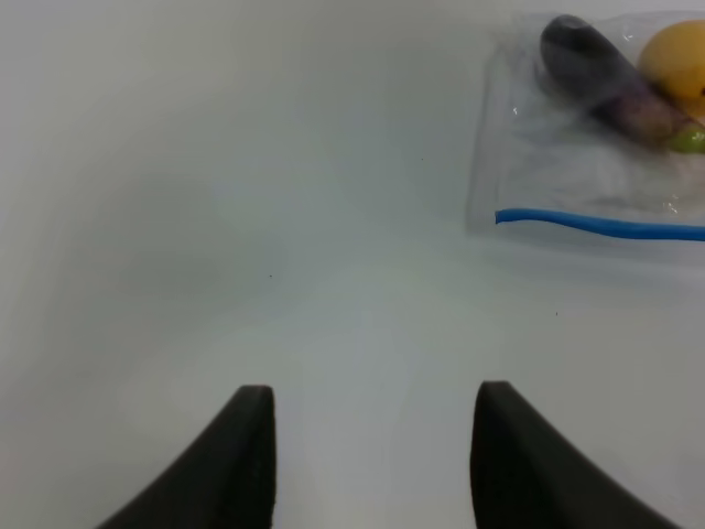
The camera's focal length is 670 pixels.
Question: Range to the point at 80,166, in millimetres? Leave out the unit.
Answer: 478

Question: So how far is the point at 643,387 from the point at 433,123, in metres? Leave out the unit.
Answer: 0.243

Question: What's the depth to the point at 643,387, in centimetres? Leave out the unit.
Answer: 40.8

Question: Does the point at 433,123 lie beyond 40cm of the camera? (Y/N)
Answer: Y

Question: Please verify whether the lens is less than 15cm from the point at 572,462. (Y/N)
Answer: Y

